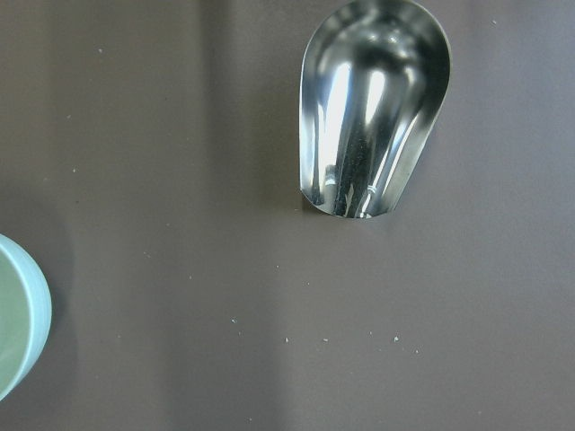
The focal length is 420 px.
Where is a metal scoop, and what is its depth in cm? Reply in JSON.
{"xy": [375, 69], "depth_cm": 29.3}
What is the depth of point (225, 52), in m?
0.319
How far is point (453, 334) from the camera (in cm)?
30.7
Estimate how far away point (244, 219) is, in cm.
31.7
